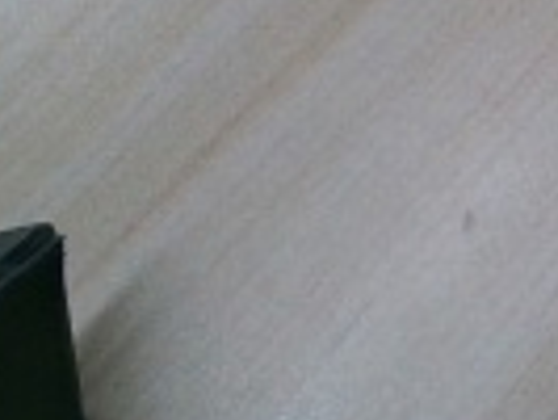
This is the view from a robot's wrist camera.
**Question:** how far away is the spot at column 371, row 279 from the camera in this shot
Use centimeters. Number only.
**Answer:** 10.9

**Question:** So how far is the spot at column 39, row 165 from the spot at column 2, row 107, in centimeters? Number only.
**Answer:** 1.1

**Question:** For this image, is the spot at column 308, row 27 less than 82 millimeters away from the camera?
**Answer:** no

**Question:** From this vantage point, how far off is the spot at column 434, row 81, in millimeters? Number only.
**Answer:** 120

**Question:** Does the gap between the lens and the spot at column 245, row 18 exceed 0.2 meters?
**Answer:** no

